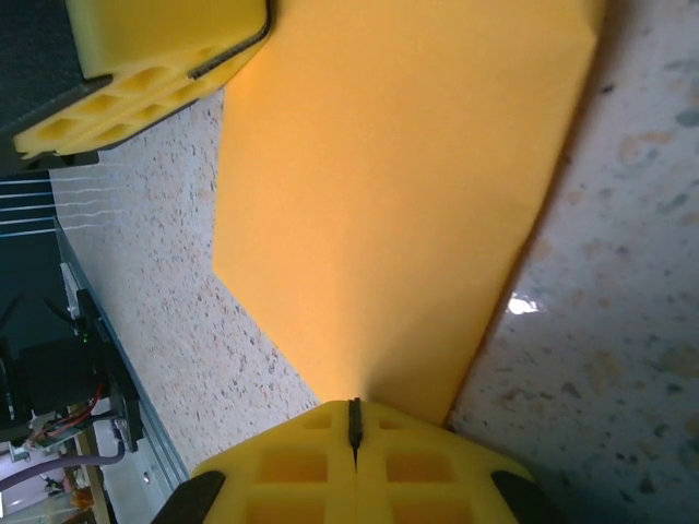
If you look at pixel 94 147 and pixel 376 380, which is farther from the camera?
pixel 94 147

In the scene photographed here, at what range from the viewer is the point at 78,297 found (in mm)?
467

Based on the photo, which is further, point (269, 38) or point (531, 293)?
point (269, 38)

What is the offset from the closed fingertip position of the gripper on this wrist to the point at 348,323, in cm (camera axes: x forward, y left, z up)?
(0.1, 0.2, 2.2)

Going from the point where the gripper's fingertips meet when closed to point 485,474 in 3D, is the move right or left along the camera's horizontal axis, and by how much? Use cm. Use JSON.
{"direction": "right", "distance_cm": 1.8}

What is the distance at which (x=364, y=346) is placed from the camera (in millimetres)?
92

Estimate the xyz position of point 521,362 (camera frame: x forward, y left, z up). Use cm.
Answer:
(6.4, -2.5, -1.4)

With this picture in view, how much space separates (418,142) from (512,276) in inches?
1.04

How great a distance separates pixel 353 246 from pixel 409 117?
0.093 feet

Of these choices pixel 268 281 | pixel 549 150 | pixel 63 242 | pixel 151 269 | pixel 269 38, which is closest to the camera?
pixel 549 150

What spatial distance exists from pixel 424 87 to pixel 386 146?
1.2 centimetres

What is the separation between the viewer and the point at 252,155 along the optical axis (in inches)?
4.49

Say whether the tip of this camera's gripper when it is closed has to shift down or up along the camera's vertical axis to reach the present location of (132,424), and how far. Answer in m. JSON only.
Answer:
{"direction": "down", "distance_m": 0.096}

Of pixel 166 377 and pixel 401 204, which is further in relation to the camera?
pixel 166 377

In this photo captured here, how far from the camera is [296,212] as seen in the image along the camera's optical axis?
0.102m

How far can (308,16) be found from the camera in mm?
85

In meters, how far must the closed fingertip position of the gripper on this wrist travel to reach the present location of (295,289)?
0.036

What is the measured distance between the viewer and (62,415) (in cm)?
38.8

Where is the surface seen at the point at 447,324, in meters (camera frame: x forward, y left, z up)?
(0.073, -0.016, -0.010)

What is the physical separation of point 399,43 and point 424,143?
17mm

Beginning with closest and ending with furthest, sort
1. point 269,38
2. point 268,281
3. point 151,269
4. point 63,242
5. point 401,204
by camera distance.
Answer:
point 401,204
point 269,38
point 268,281
point 151,269
point 63,242

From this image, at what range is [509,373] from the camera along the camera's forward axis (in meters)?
0.066

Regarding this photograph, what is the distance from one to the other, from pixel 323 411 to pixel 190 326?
0.126 metres

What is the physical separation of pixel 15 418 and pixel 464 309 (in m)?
0.414

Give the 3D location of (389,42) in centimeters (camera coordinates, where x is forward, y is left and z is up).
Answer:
(7.1, -0.6, 3.7)

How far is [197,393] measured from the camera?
0.204 m

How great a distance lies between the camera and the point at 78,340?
0.394 m
